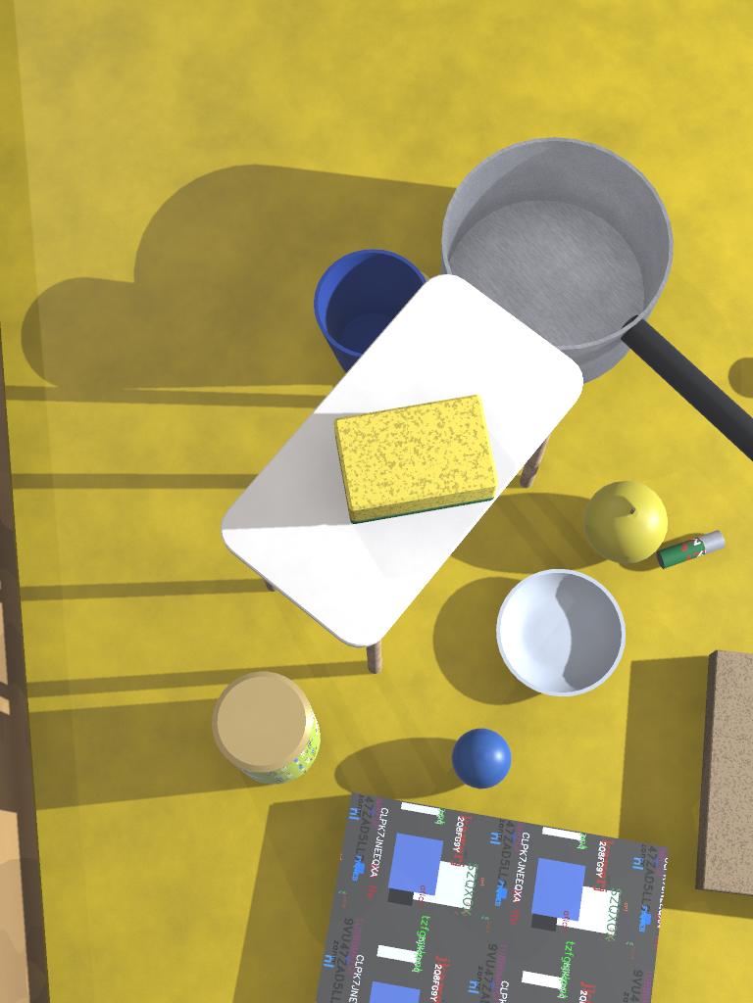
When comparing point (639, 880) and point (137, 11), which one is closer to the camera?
point (639, 880)

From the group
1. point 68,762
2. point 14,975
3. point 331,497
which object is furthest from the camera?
point 68,762

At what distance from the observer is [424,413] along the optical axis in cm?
86.1

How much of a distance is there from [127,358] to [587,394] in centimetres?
36.3

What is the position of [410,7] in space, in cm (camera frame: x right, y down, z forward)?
(2.9, -41.8, 121.2)

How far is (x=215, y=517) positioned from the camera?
3.601 feet

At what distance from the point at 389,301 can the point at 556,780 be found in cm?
38.5

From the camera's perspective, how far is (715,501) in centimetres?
109.8

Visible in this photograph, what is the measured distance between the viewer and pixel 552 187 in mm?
1140

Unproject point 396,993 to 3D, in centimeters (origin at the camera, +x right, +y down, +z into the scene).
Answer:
(1.4, 33.8, 98.4)

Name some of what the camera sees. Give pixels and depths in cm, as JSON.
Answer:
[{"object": "pot", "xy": [577, 261], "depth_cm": 114.6}, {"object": "cup", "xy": [363, 300], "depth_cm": 111.5}]

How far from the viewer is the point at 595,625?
1.069 metres

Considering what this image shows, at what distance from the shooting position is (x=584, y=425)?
111.5cm

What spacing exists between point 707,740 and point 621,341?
29.8cm

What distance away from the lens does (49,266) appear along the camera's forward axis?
1.152m

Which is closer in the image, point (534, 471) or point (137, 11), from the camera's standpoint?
point (534, 471)

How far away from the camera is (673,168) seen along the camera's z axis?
117.1 cm

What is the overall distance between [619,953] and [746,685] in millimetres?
210
